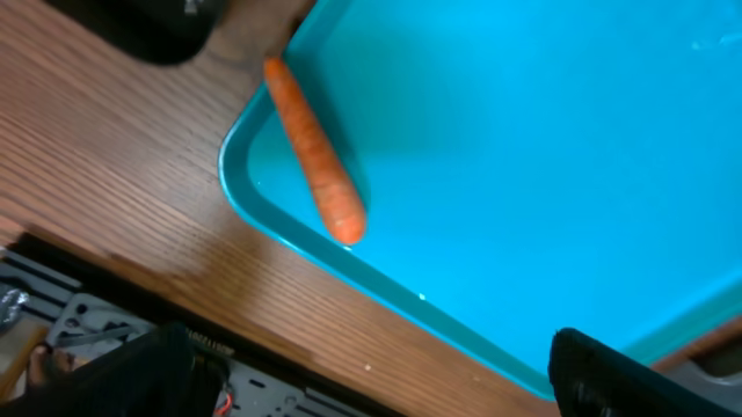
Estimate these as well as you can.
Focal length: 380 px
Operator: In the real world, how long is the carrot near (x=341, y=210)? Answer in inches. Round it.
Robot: 5
